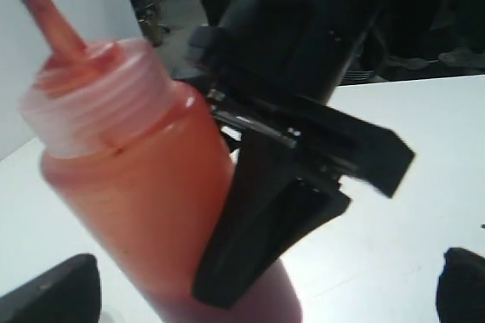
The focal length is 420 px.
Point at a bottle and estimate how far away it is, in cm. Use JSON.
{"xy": [136, 159], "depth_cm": 12.4}
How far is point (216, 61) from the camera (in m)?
0.143
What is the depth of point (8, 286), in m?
0.361
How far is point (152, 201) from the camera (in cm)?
13.3
